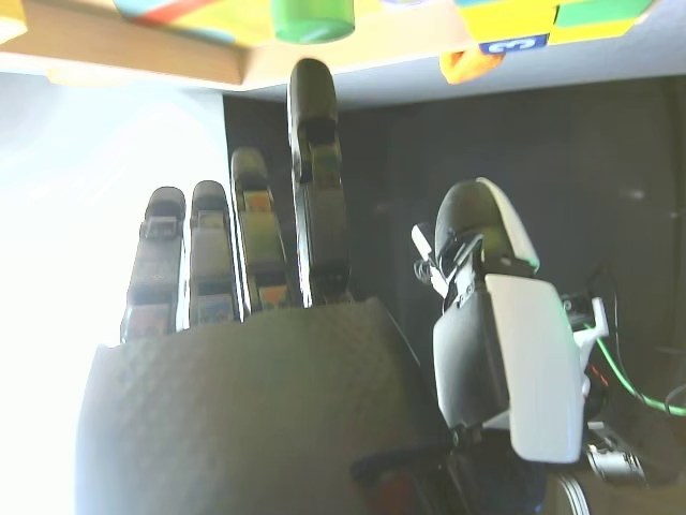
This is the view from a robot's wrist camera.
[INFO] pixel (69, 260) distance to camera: 34.6 centimeters
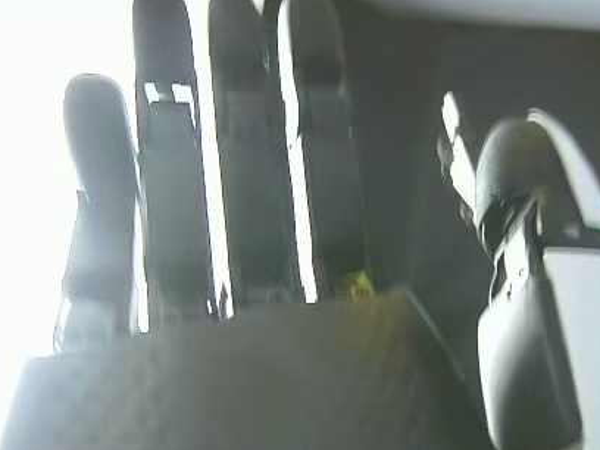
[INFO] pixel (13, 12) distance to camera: 44.8 centimeters
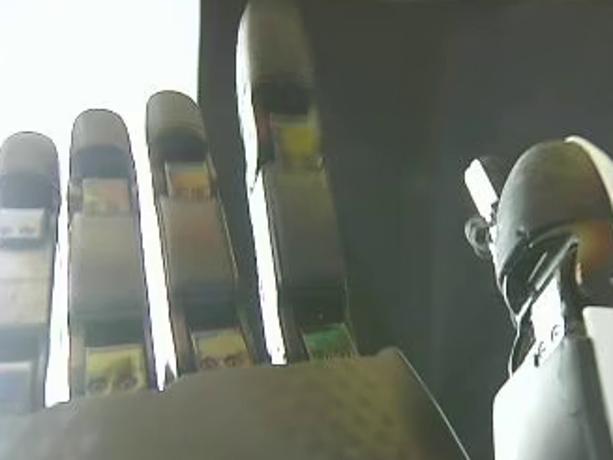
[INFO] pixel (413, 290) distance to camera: 85.3 centimeters
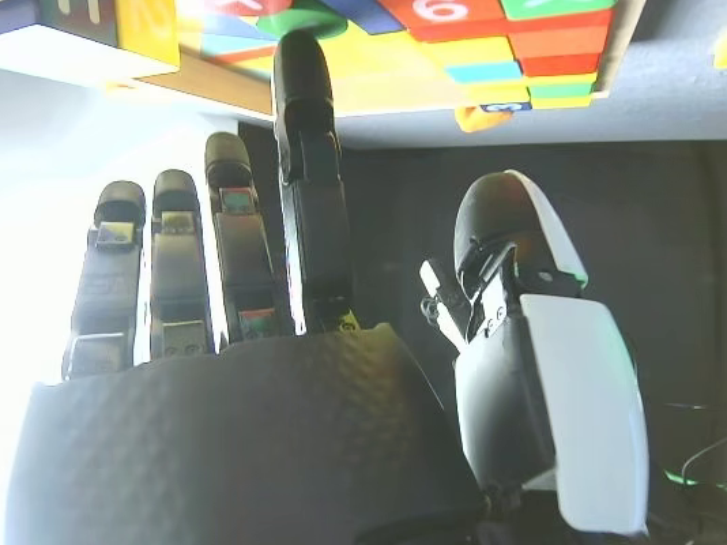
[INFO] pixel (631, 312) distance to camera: 81.6 centimeters
